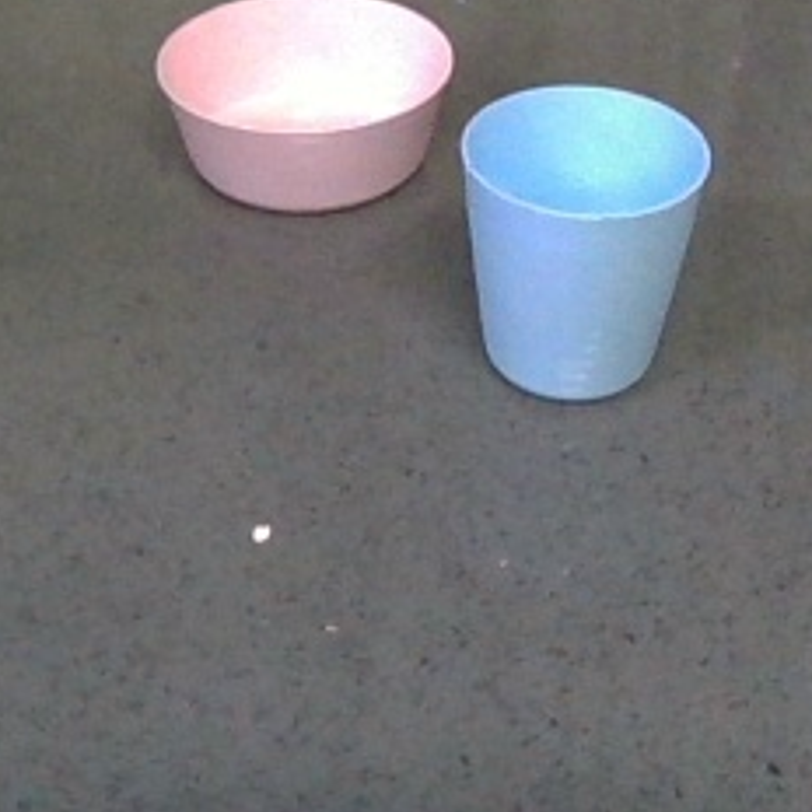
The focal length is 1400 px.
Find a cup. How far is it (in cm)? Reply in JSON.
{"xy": [589, 180], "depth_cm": 47.8}
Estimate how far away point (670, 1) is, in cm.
73.5
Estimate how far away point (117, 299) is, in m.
0.515
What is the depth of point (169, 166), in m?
0.595
